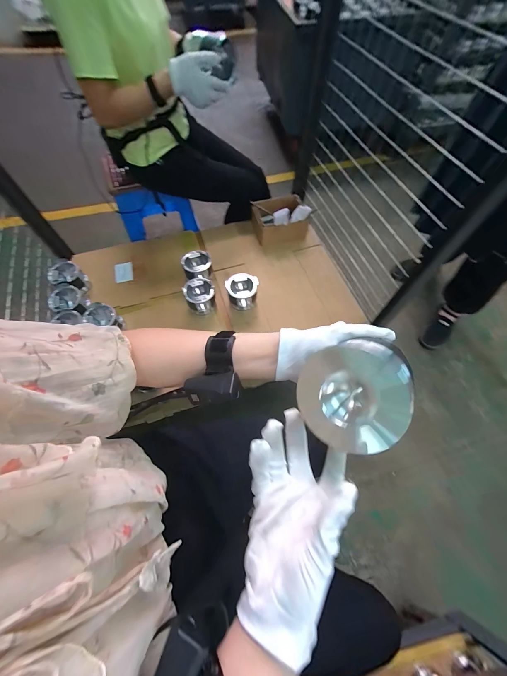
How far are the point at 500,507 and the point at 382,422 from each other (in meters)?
1.474

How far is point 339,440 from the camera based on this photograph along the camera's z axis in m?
0.247

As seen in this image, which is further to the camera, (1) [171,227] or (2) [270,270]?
(1) [171,227]

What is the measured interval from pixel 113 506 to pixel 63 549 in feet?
0.155

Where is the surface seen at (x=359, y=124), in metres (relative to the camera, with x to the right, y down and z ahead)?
(0.281, -0.567, 0.692)

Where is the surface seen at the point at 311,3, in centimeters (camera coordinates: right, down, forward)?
(34.5, -200.1, 156.0)

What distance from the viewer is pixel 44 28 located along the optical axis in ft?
4.384

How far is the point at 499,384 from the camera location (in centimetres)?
115.7

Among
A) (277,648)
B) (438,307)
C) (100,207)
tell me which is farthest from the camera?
(100,207)

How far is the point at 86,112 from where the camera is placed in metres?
0.907

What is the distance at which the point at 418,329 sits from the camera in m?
1.284

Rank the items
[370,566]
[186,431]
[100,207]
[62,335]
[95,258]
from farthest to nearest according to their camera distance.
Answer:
[100,207]
[95,258]
[370,566]
[186,431]
[62,335]

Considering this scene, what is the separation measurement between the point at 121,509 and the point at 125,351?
0.506ft

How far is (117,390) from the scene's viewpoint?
0.899 ft

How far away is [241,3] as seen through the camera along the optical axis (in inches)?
70.67

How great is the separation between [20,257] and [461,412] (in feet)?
5.533

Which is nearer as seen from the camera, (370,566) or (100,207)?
(370,566)

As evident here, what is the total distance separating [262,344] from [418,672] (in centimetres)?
90.3

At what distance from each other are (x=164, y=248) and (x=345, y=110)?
72.0 centimetres

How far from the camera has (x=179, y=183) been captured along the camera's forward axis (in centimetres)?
97.1

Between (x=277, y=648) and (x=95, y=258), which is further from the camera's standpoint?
(x=95, y=258)

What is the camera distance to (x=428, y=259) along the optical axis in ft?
1.898

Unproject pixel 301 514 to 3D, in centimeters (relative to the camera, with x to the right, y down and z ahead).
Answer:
(4.5, 16.7, 24.7)
